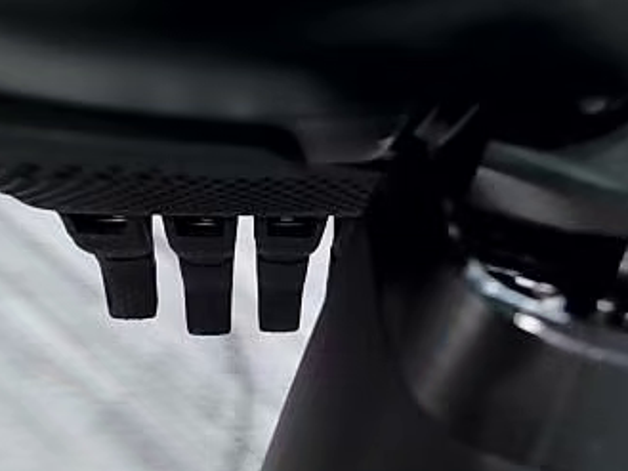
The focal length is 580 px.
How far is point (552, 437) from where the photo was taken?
58 mm

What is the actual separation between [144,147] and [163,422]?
0.68m

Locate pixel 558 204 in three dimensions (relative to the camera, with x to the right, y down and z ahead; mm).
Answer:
(22, -3, 55)

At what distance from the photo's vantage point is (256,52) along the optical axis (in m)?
0.05

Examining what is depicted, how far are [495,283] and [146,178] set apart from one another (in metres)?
0.04

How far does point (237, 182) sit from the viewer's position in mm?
62

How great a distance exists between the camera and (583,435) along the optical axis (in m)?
0.06

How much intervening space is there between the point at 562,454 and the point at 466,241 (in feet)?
0.08

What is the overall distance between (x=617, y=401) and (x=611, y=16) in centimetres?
3.6

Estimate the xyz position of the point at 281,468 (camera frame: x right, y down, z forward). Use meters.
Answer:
(-0.005, 0.033, 0.080)

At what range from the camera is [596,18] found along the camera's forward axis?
4.8 cm

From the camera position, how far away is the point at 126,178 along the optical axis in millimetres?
61

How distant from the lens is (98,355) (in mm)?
708

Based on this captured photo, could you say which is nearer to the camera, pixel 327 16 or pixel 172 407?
pixel 327 16

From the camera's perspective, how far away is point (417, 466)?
6.4cm

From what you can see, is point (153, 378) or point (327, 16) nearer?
point (327, 16)

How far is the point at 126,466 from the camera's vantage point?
64.8 cm

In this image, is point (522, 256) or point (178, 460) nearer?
point (522, 256)

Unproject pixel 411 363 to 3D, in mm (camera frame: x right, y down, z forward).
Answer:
(10, 14, 62)
